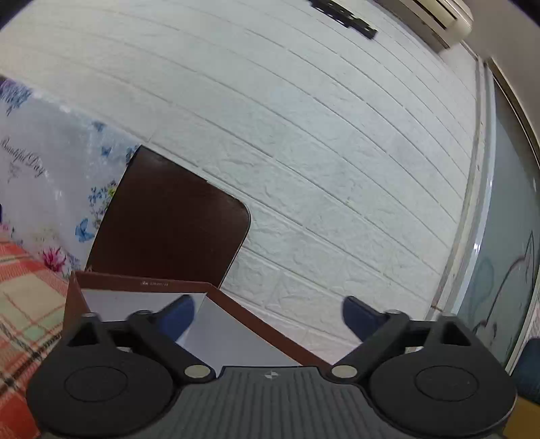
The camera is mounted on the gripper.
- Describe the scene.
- A box with dark brown edges and a pale interior stands open in front of a white brick-patterned wall. Floral fabric and a reddish checked cloth are on the left, and a glass-like panel with a pale frame is on the right. Two blurry black gripper fingers fill the lower foreground.
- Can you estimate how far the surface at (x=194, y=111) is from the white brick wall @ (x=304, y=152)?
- It's about 184 mm.
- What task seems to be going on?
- The gripper seems to be approaching an open box, perhaps to reach into it or handle it.
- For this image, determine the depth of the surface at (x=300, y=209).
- Looks like 379 mm.
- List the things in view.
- Open box, white brick-patterned wall, floral fabric, checked cloth, black gripper fingers, glass-like panel
